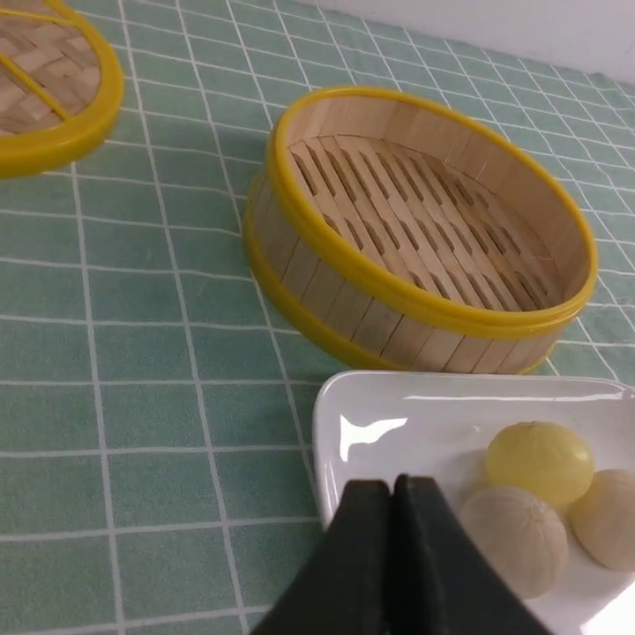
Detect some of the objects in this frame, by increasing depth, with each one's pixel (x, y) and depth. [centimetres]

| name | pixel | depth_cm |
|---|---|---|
| beige round food item | [523, 539] | 36.4 |
| yellow round food item | [549, 461] | 40.0 |
| round bamboo basket | [393, 230] | 51.5 |

